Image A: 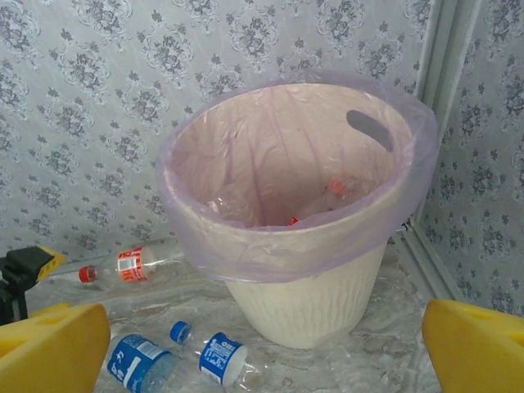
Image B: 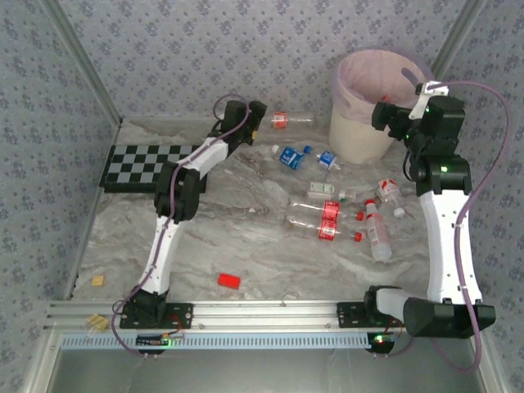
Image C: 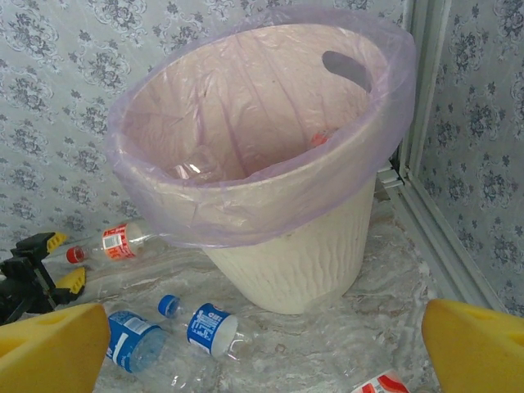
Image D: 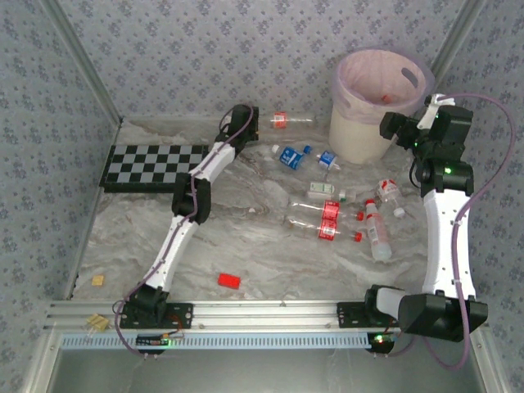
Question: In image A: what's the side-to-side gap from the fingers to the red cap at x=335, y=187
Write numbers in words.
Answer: eleven centimetres right

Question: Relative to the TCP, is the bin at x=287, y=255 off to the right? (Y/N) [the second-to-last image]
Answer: Y

